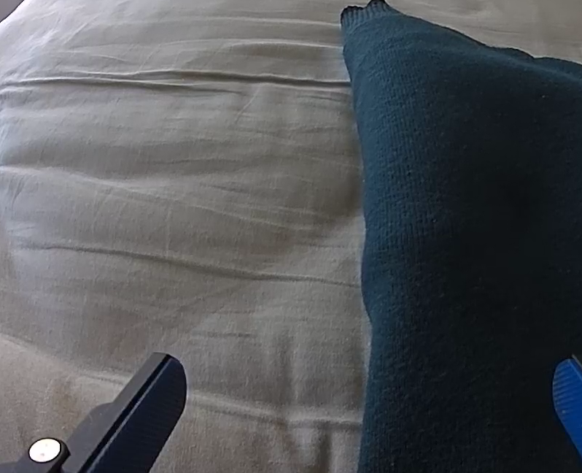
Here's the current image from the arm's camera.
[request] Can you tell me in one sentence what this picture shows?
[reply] A dark teal piece of fabric lies on a wrinkled, pale beige cloth surface, with the tips of a gripper showing at the lower edges.
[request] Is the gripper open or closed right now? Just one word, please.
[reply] Open
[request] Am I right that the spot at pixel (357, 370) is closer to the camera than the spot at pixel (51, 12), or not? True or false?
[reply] true
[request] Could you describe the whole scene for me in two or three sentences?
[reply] A dark blue-green piece of soft-looking fabric covers much of the right side of the view, resting on a light beige cloth full of creases. The gripper's fingers poke in from the lower left and lower right, with blue visible on the right one. The light is fairly dim, and the dark fabric fades into shadow toward the bottom.
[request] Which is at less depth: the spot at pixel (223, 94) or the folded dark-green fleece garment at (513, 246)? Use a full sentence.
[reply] Between the folded dark-green fleece garment at (513, 246) and the spot at pixel (223, 94), the nearer to the camera turns out to be the folded dark-green fleece garment at (513, 246).
